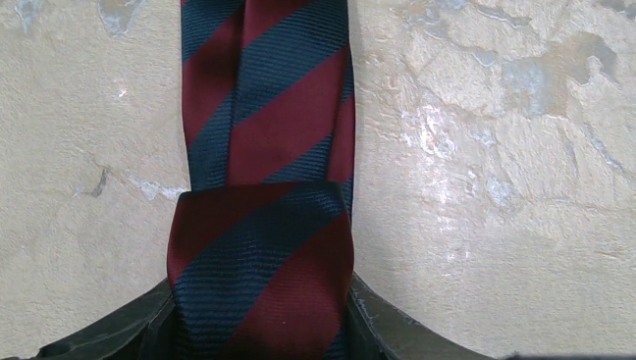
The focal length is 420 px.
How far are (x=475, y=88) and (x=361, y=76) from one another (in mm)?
45

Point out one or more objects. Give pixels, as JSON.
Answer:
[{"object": "maroon tie", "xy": [261, 107]}]

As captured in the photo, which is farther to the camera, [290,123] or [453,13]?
[453,13]

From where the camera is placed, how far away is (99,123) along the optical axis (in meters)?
0.160

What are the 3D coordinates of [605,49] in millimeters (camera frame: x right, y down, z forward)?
(113, -52, 176)

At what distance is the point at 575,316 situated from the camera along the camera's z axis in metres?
0.156

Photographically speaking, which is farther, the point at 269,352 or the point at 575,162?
the point at 575,162

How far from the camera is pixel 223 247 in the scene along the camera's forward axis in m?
0.108

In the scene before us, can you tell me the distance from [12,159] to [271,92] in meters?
0.104

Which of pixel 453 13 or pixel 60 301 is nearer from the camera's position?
pixel 60 301

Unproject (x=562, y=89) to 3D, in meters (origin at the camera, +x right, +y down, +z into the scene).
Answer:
(0.095, -0.035, 0.172)

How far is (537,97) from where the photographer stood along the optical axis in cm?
17.1

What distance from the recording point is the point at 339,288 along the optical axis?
0.108 meters

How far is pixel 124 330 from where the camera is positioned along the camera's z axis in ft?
0.261

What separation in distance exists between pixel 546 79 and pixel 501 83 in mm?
18

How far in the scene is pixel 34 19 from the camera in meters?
0.167

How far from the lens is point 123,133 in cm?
16.0
